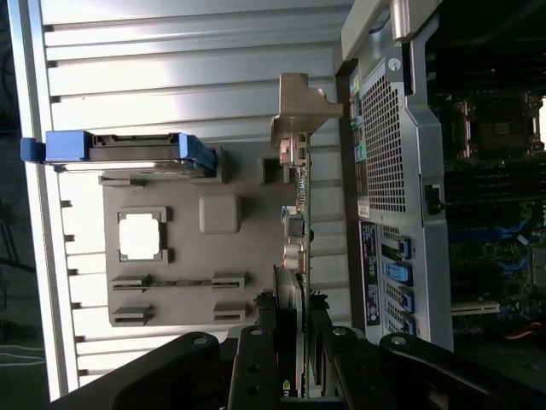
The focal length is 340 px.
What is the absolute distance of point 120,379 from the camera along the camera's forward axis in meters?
0.080

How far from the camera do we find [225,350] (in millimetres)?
105

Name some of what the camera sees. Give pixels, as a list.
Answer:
- gpu [300, 206]

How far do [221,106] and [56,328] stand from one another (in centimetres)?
32.6

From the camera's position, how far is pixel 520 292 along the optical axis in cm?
37.9

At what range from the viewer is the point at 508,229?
372mm

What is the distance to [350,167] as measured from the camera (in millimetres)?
371

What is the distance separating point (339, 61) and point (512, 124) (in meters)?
0.206

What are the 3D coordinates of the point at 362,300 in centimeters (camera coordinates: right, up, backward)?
(10.2, -10.3, -38.0)

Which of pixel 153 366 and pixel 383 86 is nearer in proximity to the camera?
pixel 153 366

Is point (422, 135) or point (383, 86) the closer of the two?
point (422, 135)

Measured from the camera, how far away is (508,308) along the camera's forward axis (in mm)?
377

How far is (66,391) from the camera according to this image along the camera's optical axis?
0.397 meters

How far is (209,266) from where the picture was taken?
385mm

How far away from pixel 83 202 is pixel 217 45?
23.8 centimetres

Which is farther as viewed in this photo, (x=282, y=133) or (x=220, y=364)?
(x=282, y=133)

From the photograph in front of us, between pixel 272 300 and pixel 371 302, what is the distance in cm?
26.7

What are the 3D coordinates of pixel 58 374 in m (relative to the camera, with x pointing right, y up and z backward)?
(-0.255, -0.197, -0.396)
